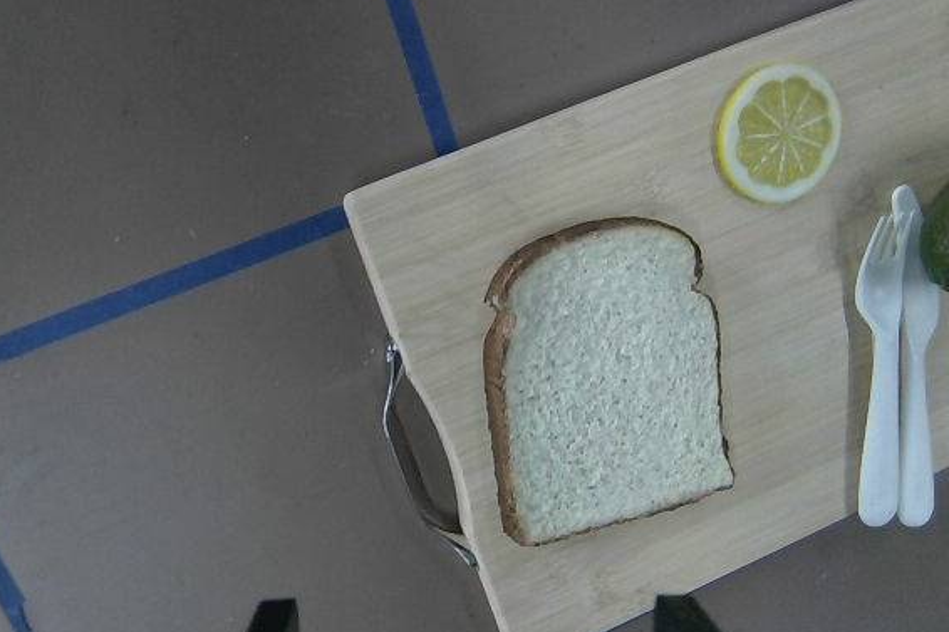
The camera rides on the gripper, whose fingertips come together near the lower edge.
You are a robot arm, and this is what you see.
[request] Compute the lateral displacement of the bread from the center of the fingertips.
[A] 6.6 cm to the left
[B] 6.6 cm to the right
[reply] [B] 6.6 cm to the right
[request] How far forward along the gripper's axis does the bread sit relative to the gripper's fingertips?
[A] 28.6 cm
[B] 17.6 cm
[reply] [B] 17.6 cm
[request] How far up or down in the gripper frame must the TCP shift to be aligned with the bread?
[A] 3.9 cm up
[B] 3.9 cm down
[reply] [A] 3.9 cm up
